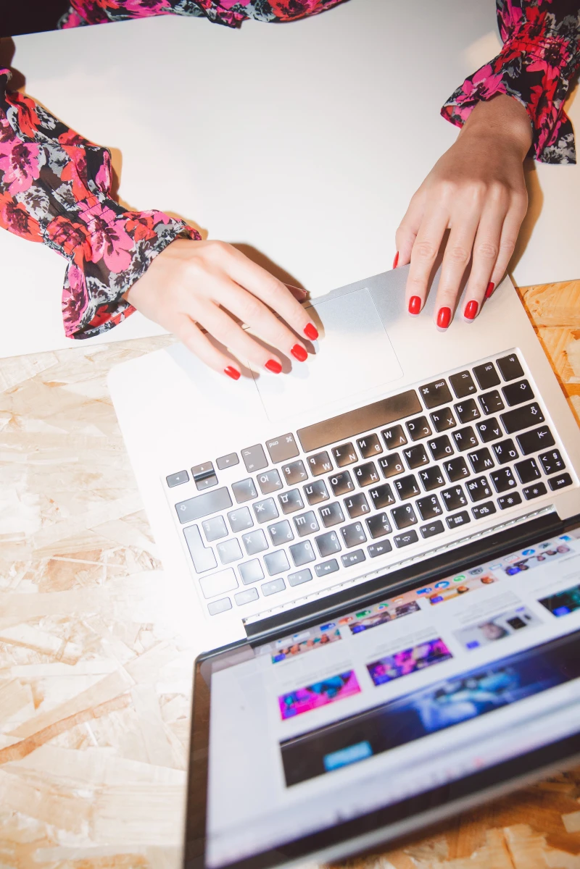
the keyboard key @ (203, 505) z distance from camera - 41 cm
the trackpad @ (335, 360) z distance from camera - 43 cm
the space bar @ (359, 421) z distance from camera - 42 cm
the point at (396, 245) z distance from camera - 45 cm
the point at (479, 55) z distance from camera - 47 cm
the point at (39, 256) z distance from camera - 47 cm
